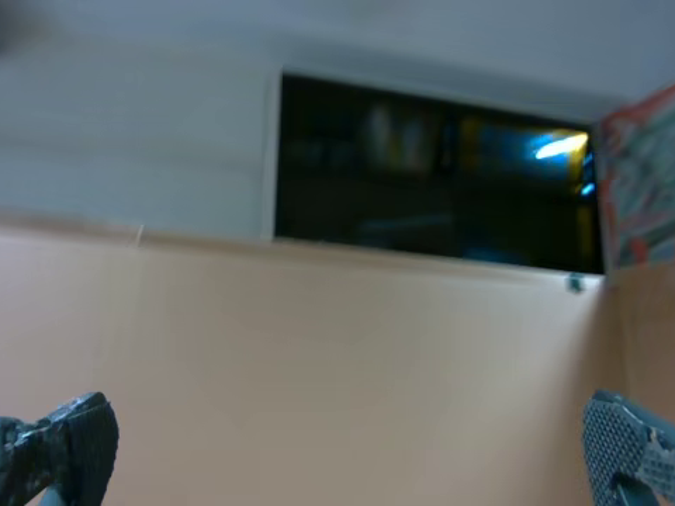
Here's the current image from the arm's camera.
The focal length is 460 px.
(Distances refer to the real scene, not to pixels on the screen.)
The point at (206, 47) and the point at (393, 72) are ninety-four centimetres apart.
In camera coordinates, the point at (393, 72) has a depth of two hundred thirty-seven centimetres.
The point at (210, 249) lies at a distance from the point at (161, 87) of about one hundred sixty-nine centimetres.
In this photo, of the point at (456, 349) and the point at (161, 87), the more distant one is the point at (161, 87).
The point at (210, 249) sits eighty centimetres from the camera.
